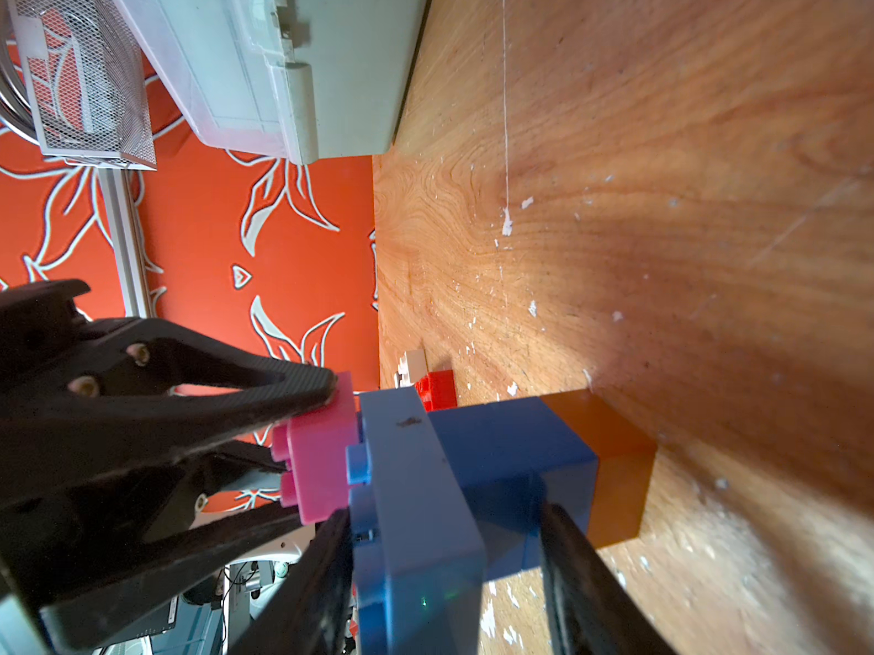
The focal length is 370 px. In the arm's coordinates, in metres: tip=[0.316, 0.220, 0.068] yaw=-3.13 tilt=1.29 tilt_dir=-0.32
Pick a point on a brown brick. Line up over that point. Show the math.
Brown brick: pixel (618, 468)
Where the gripper would land: (501, 516)
Error right in the picture ≈ 0.006 m
Error up in the picture ≈ 0.011 m
Picture right, in the arm's axes = (cos(yaw), sin(yaw)) = (cos(-3.13), sin(-3.13)) = (-1.000, -0.012)
Picture up, in the arm's axes = (-sin(yaw), cos(yaw)) = (0.012, -1.000)
Move = error right × picture right + error up × picture up = 0.006 × (-1.000, -0.012) + 0.011 × (0.012, -1.000) = (-0.006, -0.011) m
Target = tip + move = (0.316, 0.220) + (-0.006, -0.011) = (0.310, 0.209) m
Distance to move = √((-0.006)² + (-0.011)²) = 0.013 m
Lined up before the move (within 0.02 m)? 0.013 < 0.02, so yes
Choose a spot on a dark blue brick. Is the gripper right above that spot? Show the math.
Dark blue brick: pixel (503, 451)
Where the gripper would land: (501, 516)
Error right in the picture ≈ -0.003 m
Error up in the picture ≈ 0.016 m
Picture right, in the arm's axes = (cos(yaw), sin(yaw)) = (cos(-3.13), sin(-3.13)) = (-1.000, -0.012)
Picture up, in the arm's axes = (-sin(yaw), cos(yaw)) = (0.012, -1.000)
Move = error right × picture right + error up × picture up = -0.003 × (-1.000, -0.012) + 0.016 × (0.012, -1.000) = (0.003, -0.016) m
Target = tip + move = (0.316, 0.220) + (0.003, -0.016) = (0.319, 0.204) m
Distance to move = √(0.003² + (-0.016)²) = 0.016 m
Lined up (within 0.02 m)? 0.016 < 0.02, so yes
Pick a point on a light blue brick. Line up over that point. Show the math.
Light blue brick: pixel (417, 509)
Where the gripper would land: (501, 516)
Error right in the picture ≈ 0.014 m, after correcting for the viewing angle (in raw pixels, the point is left of the landing spot)
Error up in the picture ≈ 0.016 m
Picture right, in the arm's axes = (cos(yaw), sin(yaw)) = (cos(-3.13), sin(-3.13)) = (-1.000, -0.012)
Picture up, in the arm's axes = (-sin(yaw), cos(yaw)) = (0.012, -1.000)
Move = error right × picture right + error up × picture up = 0.014 × (-1.000, -0.012) + 0.016 × (0.012, -1.000) = (-0.014, -0.016) m
Target = tip + move = (0.316, 0.220) + (-0.014, -0.016) = (0.302, 0.204) m
Distance to move = √((-0.014)² + (-0.016)²) = 0.021 m
Lined up before the move (within 0.02 m)? 0.021 ≥ 0.02, so no
